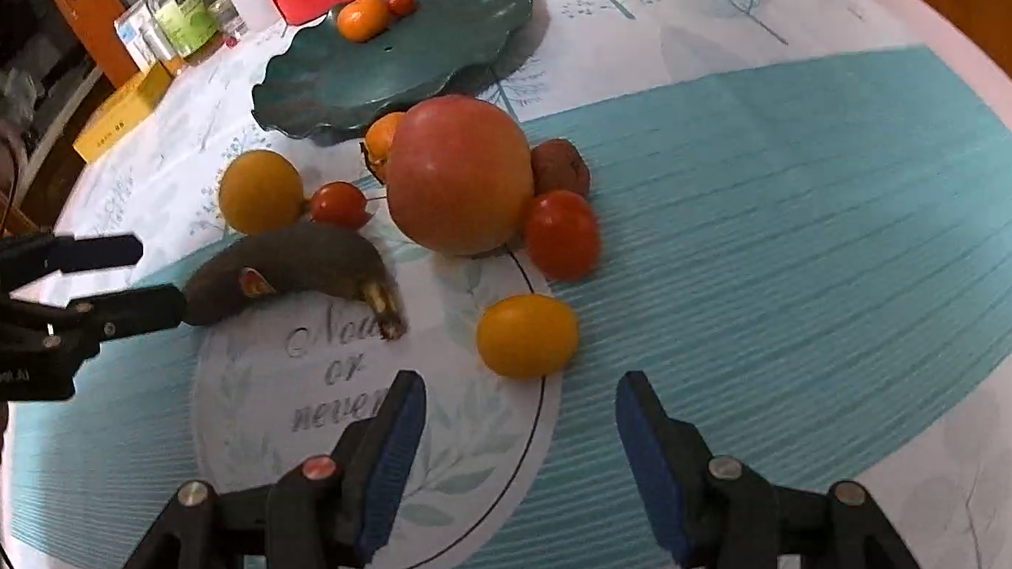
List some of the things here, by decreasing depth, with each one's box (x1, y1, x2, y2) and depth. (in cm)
- red tomato: [309, 181, 369, 229]; 22.3 cm
- orange: [364, 112, 405, 161]; 22.0 cm
- yellow orange fruit: [218, 150, 305, 234]; 21.9 cm
- dark overripe banana: [184, 220, 405, 340]; 20.1 cm
- red tomato: [524, 189, 601, 280]; 17.4 cm
- red apple: [386, 95, 533, 255]; 16.9 cm
- yellow orange fruit: [476, 294, 579, 380]; 15.7 cm

